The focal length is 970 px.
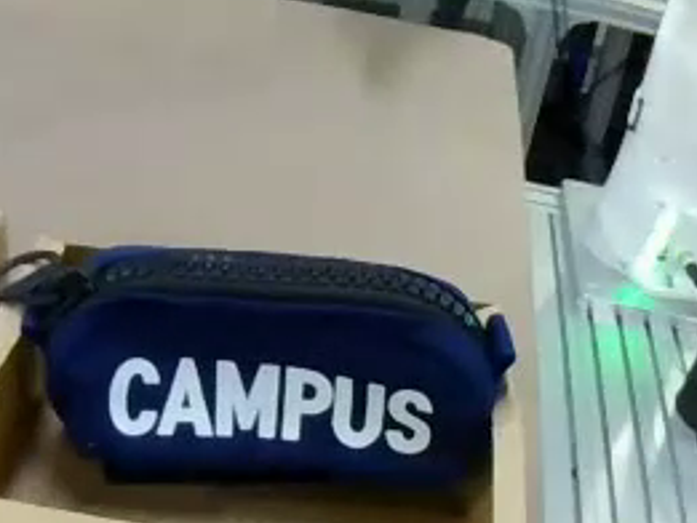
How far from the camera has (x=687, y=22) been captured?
2.824ft

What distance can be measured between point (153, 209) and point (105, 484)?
0.26 metres

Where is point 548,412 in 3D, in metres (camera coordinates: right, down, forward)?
(0.169, 0.123, 0.794)

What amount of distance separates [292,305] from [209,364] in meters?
0.05

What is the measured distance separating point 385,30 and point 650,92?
0.29 meters

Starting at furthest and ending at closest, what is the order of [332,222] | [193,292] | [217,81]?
[217,81], [332,222], [193,292]

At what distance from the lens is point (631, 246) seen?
0.96 metres

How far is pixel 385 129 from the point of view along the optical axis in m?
0.84

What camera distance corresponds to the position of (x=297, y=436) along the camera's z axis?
17.51 inches

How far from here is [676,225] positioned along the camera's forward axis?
36.74 inches

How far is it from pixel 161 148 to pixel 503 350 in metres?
0.40

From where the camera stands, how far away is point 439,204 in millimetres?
746

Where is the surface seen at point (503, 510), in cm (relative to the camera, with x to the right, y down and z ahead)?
(6.4, 9.9, 38.0)

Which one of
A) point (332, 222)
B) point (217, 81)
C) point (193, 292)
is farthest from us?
point (217, 81)

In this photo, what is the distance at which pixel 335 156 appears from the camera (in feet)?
2.56

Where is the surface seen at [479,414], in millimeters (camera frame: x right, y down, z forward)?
(59, 68, 428)

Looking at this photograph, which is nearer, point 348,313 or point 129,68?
point 348,313

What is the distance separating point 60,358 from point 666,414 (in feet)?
1.89

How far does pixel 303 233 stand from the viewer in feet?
2.23

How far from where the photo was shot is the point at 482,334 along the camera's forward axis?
43.6cm

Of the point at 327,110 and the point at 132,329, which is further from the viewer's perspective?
the point at 327,110

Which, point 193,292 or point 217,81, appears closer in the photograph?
point 193,292

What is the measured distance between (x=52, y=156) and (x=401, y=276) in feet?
1.27
